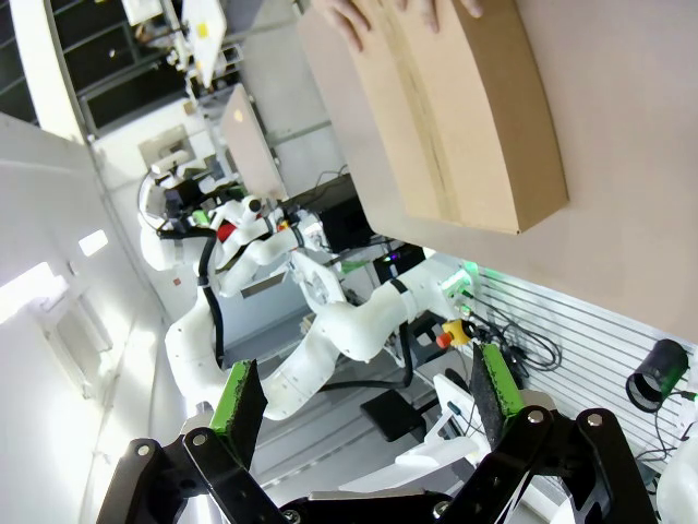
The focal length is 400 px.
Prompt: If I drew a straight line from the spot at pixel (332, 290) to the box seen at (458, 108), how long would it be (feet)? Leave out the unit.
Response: 5.7

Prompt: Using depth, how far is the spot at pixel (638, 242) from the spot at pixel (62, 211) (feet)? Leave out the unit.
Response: 14.0

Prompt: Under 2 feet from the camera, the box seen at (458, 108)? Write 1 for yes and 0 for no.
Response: 1

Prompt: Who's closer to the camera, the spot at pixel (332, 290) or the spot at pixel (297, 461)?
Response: spot at pixel (332, 290)

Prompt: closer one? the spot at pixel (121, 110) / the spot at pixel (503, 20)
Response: spot at pixel (503, 20)

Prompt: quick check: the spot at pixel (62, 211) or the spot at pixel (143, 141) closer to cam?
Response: spot at pixel (62, 211)

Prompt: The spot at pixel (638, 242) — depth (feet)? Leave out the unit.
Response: 1.2

